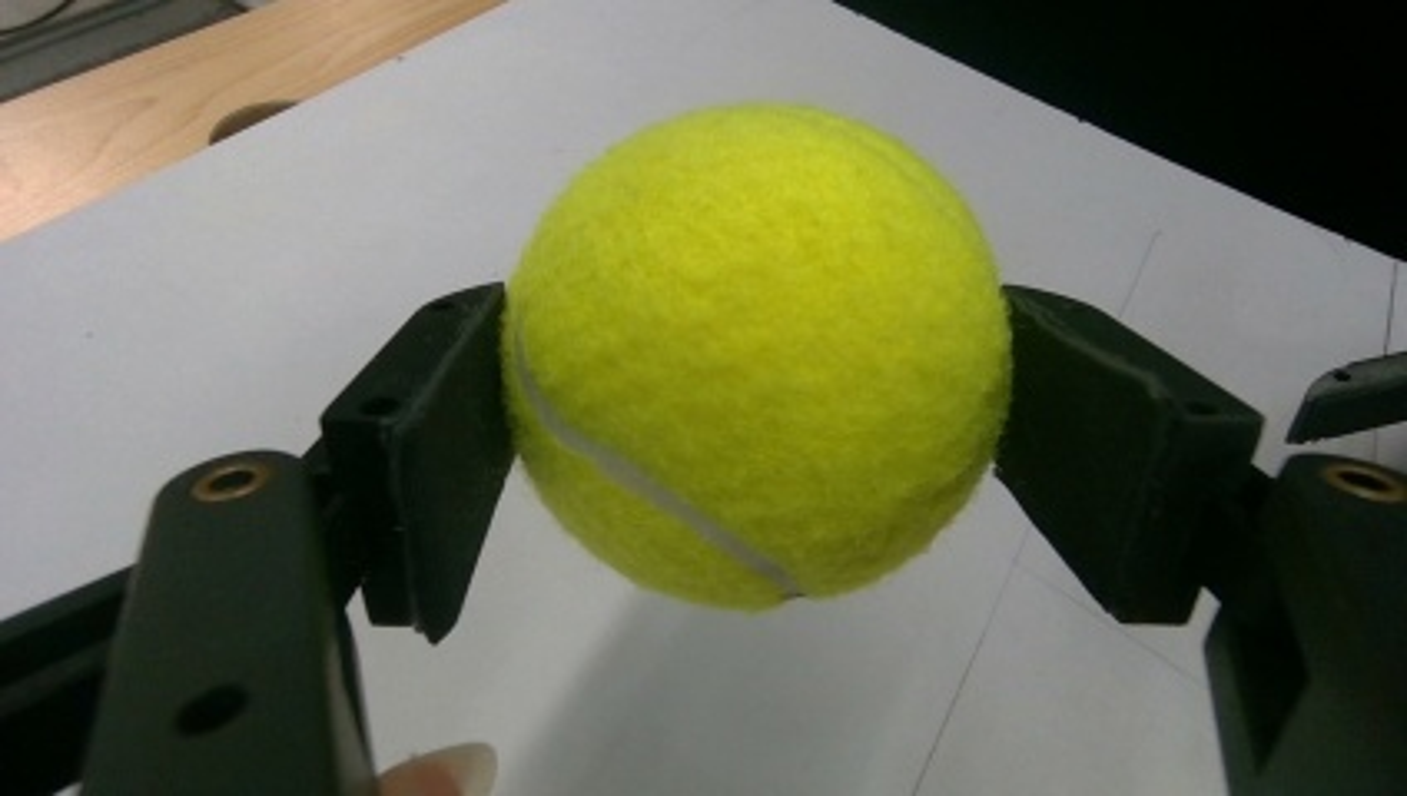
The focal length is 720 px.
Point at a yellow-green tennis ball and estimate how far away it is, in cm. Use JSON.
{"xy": [758, 336], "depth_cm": 6.4}
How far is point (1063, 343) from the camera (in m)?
0.088
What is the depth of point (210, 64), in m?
0.317
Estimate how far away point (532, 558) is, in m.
0.184
